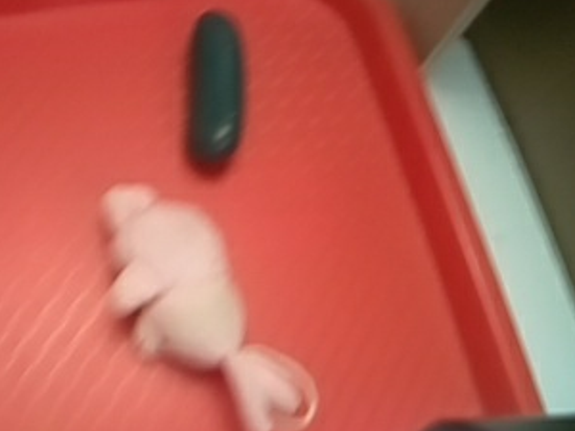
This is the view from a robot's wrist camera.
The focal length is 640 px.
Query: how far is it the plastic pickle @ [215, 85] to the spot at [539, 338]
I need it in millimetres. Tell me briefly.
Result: Just about 183 millimeters.
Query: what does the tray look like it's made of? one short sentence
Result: It looks like it's made of molded plastic.
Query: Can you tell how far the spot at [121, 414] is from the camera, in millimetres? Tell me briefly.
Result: Looks like 229 millimeters.
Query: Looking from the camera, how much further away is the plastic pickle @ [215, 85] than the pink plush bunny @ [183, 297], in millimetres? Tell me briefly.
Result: 47 millimeters, approximately.
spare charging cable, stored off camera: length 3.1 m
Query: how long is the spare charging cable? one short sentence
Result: The spare charging cable is 3.1 m long.
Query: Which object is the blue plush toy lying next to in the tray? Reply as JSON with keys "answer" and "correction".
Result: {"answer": "a dark green, rounded elongated object", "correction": "the plush toy is pale pink, not blue"}
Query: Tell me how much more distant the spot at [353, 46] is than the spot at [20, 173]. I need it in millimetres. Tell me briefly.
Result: 71 millimeters.
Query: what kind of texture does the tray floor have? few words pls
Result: fine diagonal ridges
